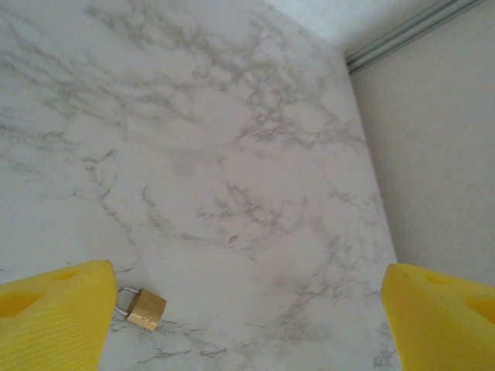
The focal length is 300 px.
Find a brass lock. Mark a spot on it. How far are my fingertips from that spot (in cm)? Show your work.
Where the fingertips would meet: pixel (249, 278), depth ≈ 9.5 cm
Brass lock: pixel (145, 308), depth ≈ 23.3 cm
Ahead = object depth − fingertip depth = 23.3 − 9.5 = 13.8 cm
Right of the fingertips ≈ -7.9 cm
Down from the fingertips ≈ 6.6 cm
Total distance = √(ahead² + right² + down²) = √(13.8² + (-7.9)² + 6.6²) = 17.2 cm
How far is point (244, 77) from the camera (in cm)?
41.6
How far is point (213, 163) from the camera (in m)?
0.336
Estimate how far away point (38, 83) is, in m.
0.234
